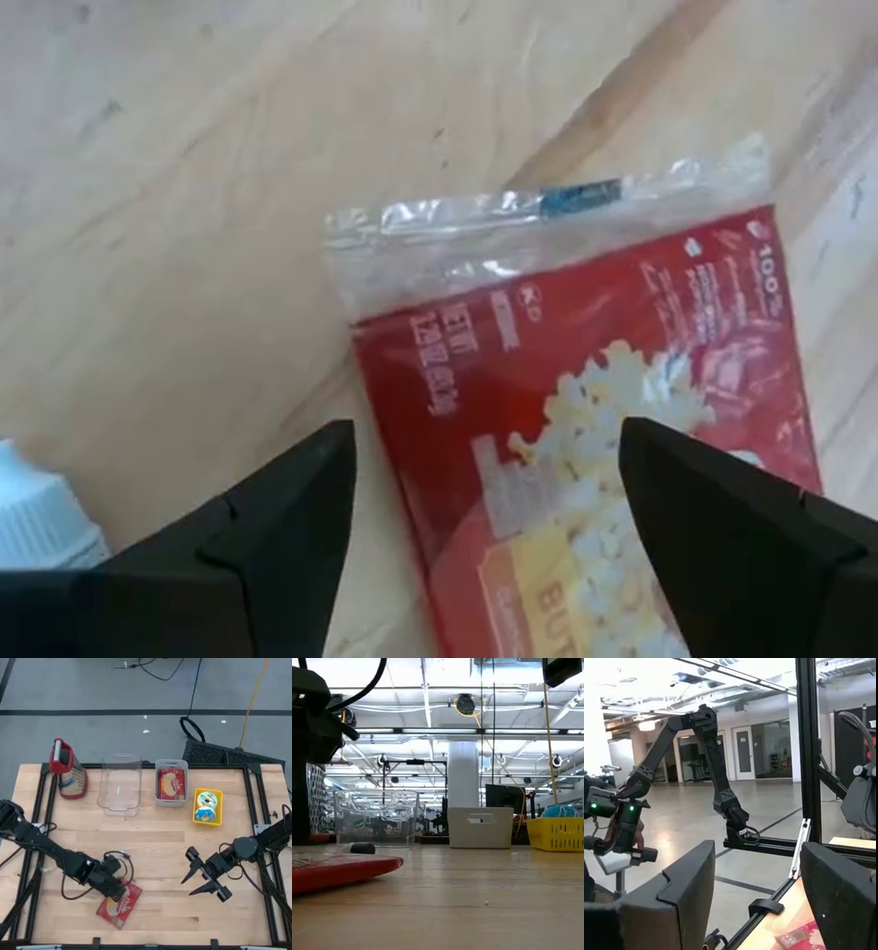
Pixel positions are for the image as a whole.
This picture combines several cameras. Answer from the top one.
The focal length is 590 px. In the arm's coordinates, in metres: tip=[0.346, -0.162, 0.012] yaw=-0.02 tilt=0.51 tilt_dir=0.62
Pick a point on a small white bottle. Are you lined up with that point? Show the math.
Small white bottle: at (25, 515)
Where the gripper would land: (453, 425)
Offset right in the image ~ -0.075 m
Offset up in the image ~ -0.007 m
Image right, in the arm's axes = (cos(yaw), sin(yaw)) = (cos(-0.02), sin(-0.02)) = (1.000, -0.020)
Image up, in the arm's axes = (-sin(yaw), cos(yaw)) = (0.020, 1.000)
Move = offset right * image right + offset up * image up = -0.075 * (1.000, -0.020) + (-0.007) * (0.020, 1.000) = (-0.075, -0.005) m
New position = tip + move = (0.346, -0.162) + (-0.075, -0.005) = (0.271, -0.167) m
Distance to move = sqrt((-0.075)**2 + (-0.005)**2) = 0.075 m
Lined up (within 0.02 m)? 0.075 >= 0.02, so no
